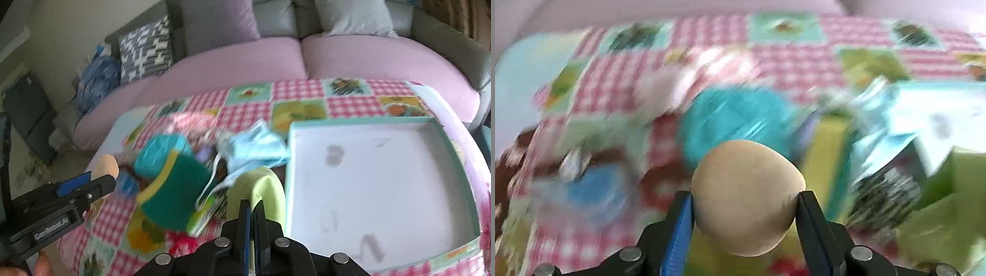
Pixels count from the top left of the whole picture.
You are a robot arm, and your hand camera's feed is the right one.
Looking at the beige round soft puff at pixel (746, 202), how wide is it? Something like 48 millimetres.
What's the z-distance of the beige round soft puff at pixel (746, 202) from the camera? Somewhere near 119 millimetres.
